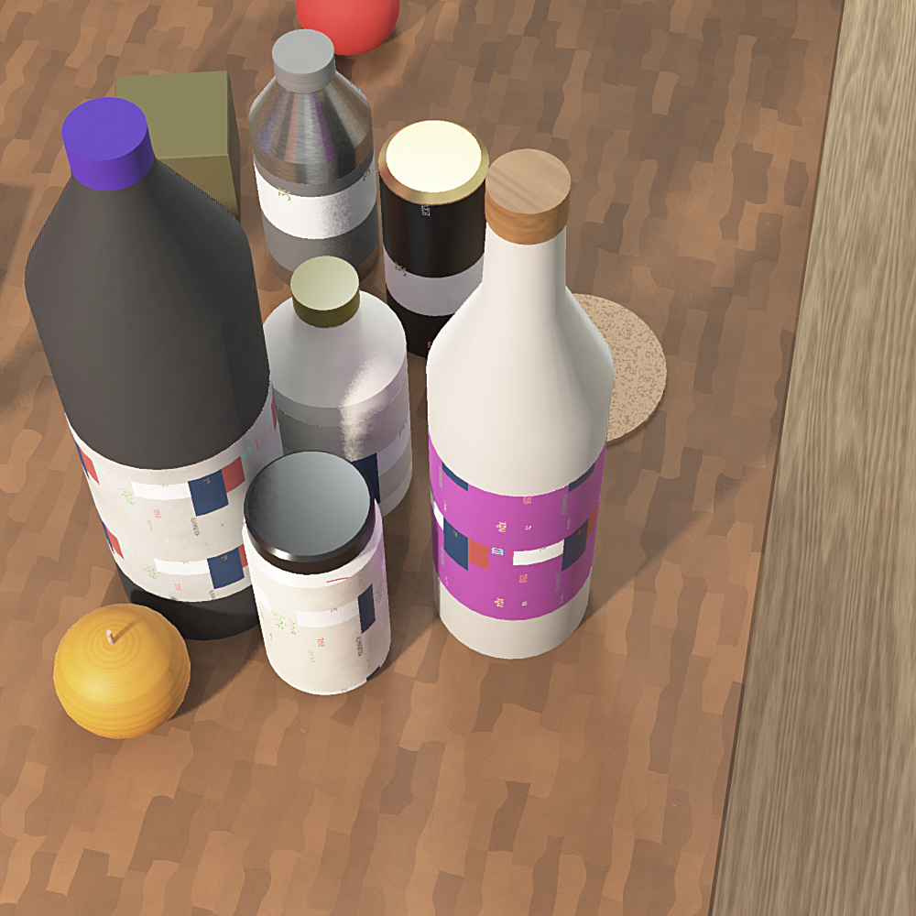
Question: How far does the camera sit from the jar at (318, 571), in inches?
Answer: About 30.0 inches from the camera.

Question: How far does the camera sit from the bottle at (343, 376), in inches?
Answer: About 32.2 inches from the camera.

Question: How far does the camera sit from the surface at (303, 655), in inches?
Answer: About 32.5 inches from the camera.

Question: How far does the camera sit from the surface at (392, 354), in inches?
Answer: About 32.7 inches from the camera.

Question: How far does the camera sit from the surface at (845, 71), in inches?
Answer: About 91.7 inches from the camera.

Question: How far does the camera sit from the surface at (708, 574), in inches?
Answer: About 35.4 inches from the camera.

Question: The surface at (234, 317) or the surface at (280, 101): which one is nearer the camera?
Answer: Pretty sure it's the surface at (234, 317).

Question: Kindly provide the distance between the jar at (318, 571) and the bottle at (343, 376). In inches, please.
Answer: They're about 4.0 inches apart.

